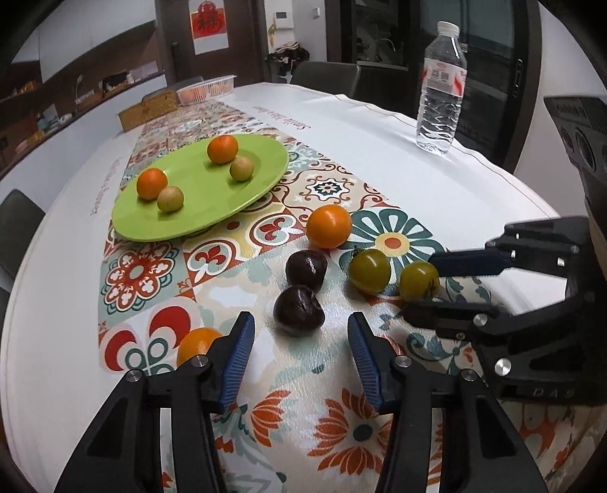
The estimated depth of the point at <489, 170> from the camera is 0.274 m.
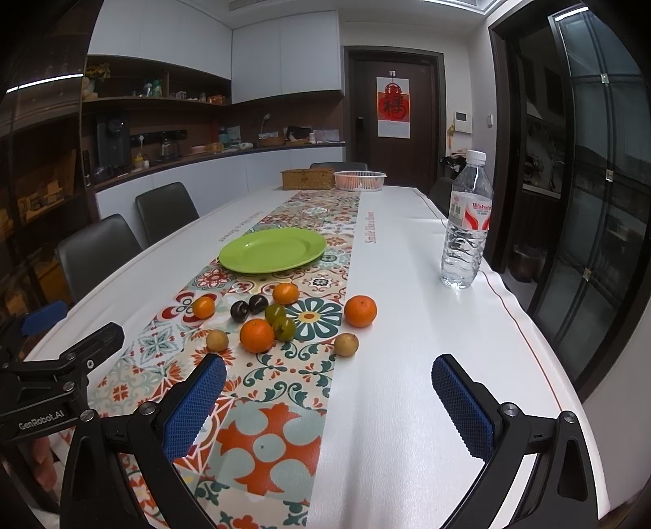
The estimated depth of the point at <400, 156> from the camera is 2.252 m.
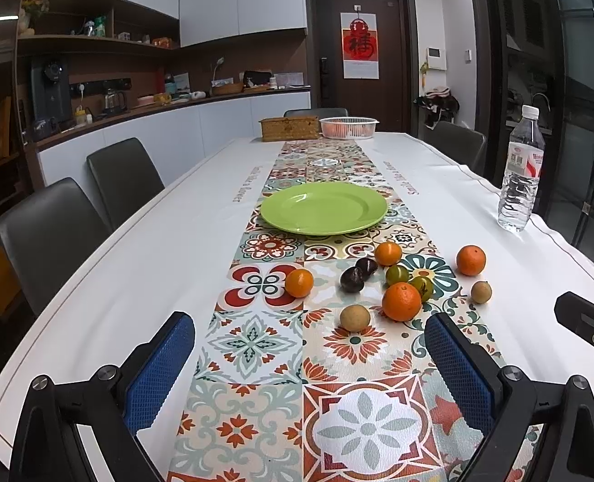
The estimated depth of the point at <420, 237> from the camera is 0.398 m.
